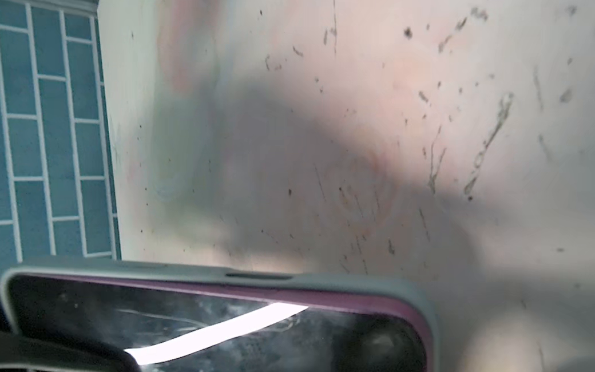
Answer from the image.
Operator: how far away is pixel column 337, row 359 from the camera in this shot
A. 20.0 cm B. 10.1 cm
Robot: B
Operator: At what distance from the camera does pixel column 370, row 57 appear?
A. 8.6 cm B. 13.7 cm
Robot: B
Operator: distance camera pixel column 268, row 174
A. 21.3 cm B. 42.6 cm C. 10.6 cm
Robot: A
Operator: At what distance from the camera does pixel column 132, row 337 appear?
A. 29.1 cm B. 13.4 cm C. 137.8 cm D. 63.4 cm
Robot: B
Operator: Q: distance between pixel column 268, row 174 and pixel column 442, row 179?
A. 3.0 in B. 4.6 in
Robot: B
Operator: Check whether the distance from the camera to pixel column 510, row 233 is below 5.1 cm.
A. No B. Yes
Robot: A
